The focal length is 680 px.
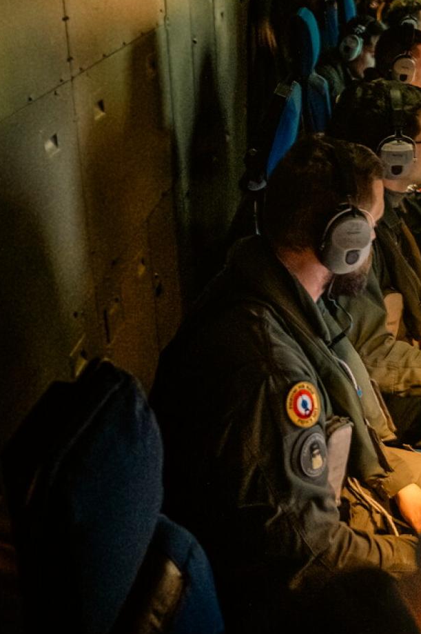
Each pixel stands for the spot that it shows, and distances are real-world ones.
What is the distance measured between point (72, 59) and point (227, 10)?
8.46 feet

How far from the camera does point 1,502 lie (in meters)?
1.83

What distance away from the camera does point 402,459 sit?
2130 millimetres

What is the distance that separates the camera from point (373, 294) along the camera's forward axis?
2.35 metres

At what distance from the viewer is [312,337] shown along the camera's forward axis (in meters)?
1.81

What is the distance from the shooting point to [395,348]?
2.33 metres

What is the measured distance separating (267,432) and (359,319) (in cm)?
92

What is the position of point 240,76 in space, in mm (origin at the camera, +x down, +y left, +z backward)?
(-1777, -218, -4890)

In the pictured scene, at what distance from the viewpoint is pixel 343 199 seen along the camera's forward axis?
5.95 feet

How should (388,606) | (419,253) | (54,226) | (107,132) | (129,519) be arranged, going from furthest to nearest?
(419,253) > (107,132) > (54,226) > (388,606) > (129,519)

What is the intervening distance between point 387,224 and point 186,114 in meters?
1.47

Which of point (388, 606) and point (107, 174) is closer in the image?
point (388, 606)

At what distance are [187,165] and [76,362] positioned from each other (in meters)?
1.75

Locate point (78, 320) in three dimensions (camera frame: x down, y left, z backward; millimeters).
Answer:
(9, 440, -2293)

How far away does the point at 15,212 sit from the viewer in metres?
1.79

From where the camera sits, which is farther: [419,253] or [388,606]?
[419,253]

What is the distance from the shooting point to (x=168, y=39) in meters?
3.16

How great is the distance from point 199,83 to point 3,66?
7.58 feet

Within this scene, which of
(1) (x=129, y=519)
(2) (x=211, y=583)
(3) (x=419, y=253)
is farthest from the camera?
(3) (x=419, y=253)

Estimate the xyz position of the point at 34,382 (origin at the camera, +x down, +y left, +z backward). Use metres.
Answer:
(0.18, 0.50, -1.98)

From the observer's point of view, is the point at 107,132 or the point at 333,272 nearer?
the point at 333,272

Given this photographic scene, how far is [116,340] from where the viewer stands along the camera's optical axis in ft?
8.97

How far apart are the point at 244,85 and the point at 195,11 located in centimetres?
152
